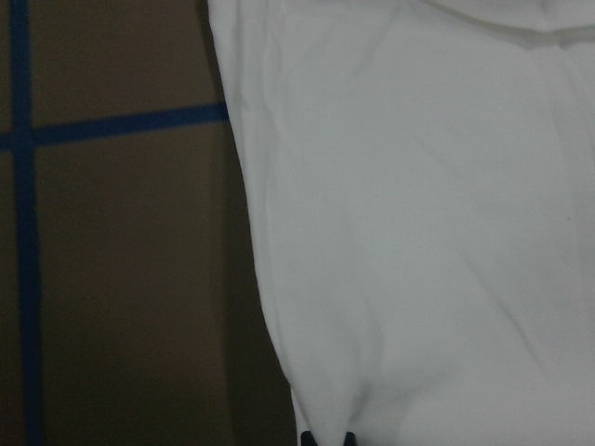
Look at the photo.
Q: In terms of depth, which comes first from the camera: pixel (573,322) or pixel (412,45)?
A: Pixel (573,322).
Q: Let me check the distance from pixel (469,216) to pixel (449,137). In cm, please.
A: 4.6 centimeters.
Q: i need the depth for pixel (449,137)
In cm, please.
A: 24.0 centimeters.
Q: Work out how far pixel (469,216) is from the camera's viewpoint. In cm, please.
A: 22.8 centimeters.
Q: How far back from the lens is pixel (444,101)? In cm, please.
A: 24.6 centimeters.
